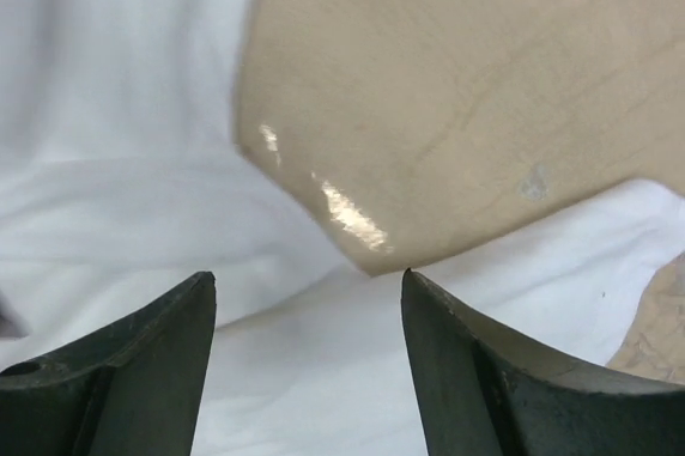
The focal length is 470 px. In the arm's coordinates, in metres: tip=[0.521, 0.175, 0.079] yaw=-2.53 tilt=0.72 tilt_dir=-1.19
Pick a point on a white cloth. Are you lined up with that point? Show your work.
White cloth: pixel (84, 178)
Spot straight below the gripper: (283, 245)
Offset right in the picture ≈ -0.077 m
Offset up in the picture ≈ 0.030 m
Picture right, in the arm's axes = (cos(yaw), sin(yaw)) = (cos(-2.53), sin(-2.53)) = (-0.819, -0.574)
Picture up, in the arm's axes = (-sin(yaw), cos(yaw)) = (0.574, -0.819)
Move = offset right × picture right + offset up × picture up = -0.077 × (-0.819, -0.574) + 0.030 × (0.574, -0.819) = (0.080, 0.020) m
New position = tip + move = (0.521, 0.175) + (0.080, 0.020) = (0.601, 0.195) m
Length of the move = √(0.080² + 0.020²) = 0.082 m
Lined up (within 0.02 m)? 0.082 ≥ 0.02, so no
